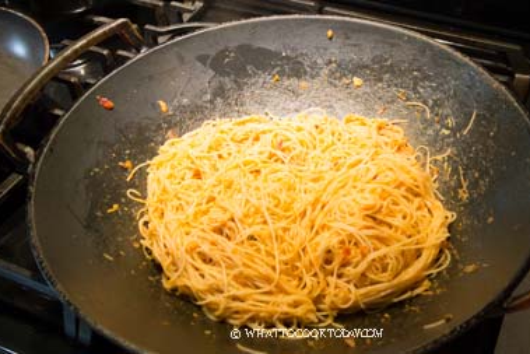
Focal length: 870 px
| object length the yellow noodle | 25 centimetres |
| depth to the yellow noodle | 71 centimetres |
